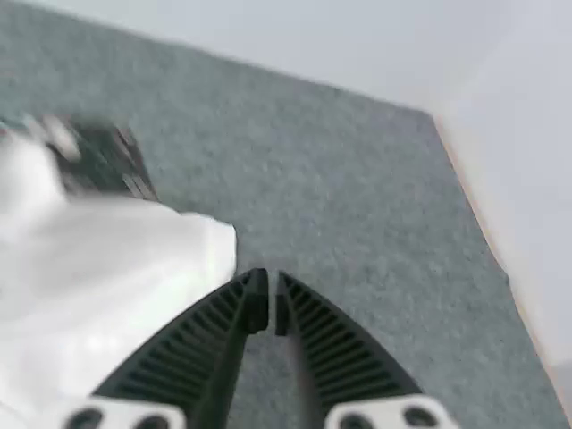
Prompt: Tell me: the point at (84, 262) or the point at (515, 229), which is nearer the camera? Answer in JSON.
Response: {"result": "point at (84, 262)"}

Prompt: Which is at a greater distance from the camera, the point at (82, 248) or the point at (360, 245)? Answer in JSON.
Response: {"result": "point at (360, 245)"}

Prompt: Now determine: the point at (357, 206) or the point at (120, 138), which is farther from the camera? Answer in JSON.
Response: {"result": "point at (357, 206)"}

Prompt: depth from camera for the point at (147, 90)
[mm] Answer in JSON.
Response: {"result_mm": 449}

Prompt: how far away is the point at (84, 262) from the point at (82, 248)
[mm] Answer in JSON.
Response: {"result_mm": 12}

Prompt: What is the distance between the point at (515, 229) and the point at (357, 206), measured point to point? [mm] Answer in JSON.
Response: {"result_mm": 229}

